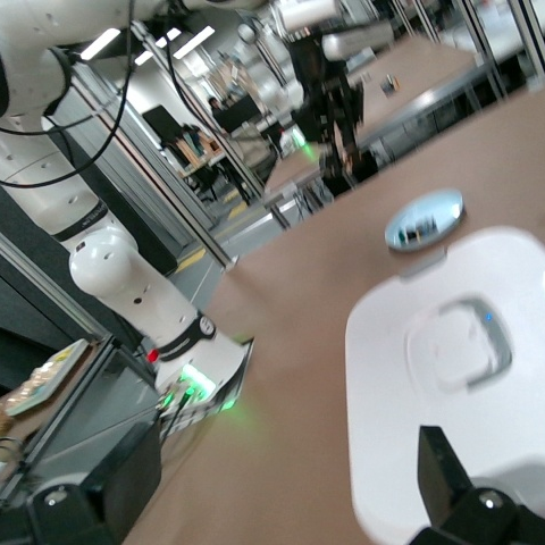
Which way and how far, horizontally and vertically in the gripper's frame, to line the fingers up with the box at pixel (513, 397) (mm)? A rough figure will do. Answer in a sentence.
Move 157 millimeters right and 53 millimeters down.

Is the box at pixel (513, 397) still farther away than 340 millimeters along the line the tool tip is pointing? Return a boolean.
false

